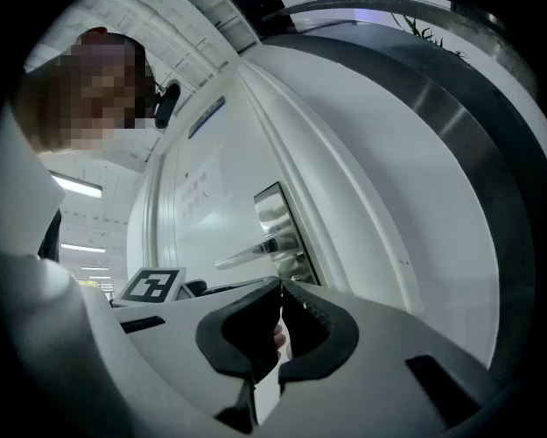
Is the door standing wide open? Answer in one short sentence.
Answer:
No, the door looks closed.
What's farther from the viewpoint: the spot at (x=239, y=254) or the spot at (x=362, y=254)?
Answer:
the spot at (x=239, y=254)
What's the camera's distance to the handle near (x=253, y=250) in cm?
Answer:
19.9 centimetres
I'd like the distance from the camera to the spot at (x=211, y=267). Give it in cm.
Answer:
34.0 centimetres
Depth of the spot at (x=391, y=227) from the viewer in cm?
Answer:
12.4 centimetres
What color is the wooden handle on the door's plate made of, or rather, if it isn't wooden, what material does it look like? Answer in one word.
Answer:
Metal
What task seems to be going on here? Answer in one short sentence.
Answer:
Someone seems to be using a gripper to reach for a door handle, probably to open the door.
